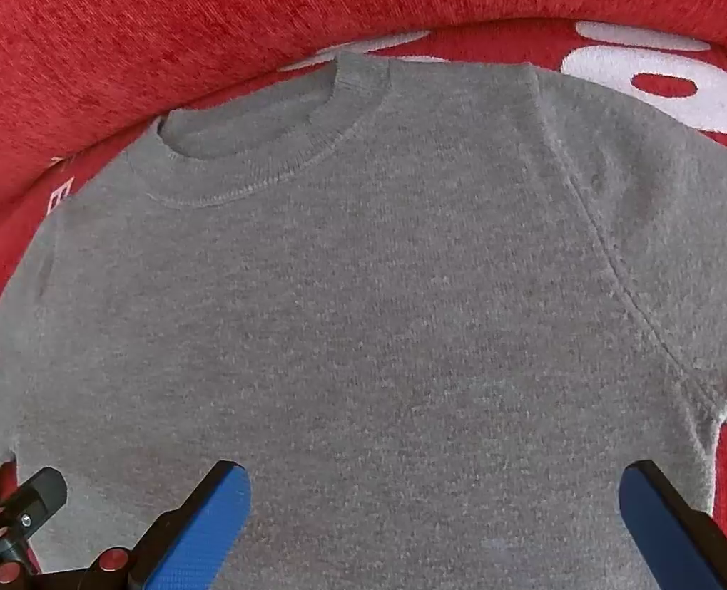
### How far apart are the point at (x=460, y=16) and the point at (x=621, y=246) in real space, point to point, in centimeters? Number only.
16.0

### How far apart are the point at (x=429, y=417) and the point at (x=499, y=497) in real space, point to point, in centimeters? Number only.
4.2

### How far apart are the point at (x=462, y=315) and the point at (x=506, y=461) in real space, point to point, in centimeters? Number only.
6.1

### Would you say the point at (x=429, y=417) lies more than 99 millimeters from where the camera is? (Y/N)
Y

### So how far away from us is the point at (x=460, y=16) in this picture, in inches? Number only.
8.4

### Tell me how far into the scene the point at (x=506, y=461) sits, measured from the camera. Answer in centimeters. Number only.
15.3

